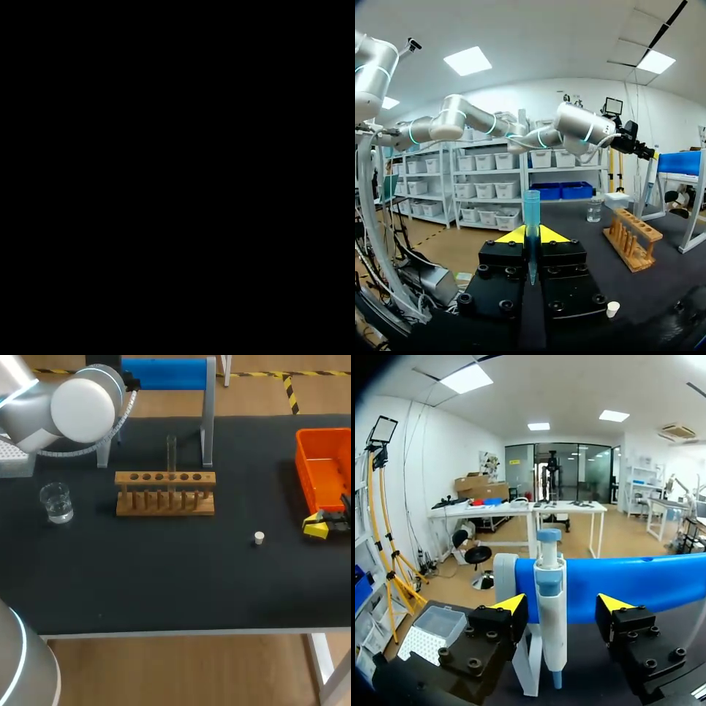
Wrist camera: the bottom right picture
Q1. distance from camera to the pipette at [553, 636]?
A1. about 0.10 metres

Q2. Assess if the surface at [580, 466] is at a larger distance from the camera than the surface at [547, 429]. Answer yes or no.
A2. yes

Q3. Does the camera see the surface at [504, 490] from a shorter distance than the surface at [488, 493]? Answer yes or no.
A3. no

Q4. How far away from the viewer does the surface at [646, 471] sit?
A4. about 3.36 metres

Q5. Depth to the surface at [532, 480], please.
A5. about 5.55 metres

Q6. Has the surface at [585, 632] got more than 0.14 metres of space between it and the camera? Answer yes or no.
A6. yes

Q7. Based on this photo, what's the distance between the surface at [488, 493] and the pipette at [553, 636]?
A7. about 2.99 metres

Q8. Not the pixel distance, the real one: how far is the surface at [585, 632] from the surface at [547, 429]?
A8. about 4.98 metres

